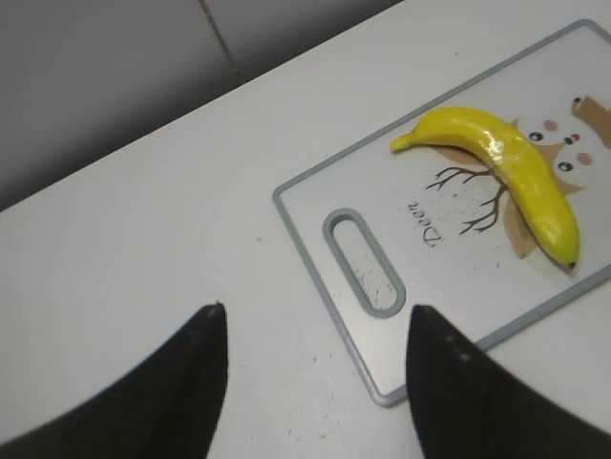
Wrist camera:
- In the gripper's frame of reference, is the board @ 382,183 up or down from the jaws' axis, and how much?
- Down: 6.2 cm.
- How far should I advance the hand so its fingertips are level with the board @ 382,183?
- 34.5 cm.
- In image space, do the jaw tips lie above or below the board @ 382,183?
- Below.
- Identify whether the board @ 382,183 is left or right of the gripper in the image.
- Right.
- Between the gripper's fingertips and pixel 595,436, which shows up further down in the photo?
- Pixel 595,436.
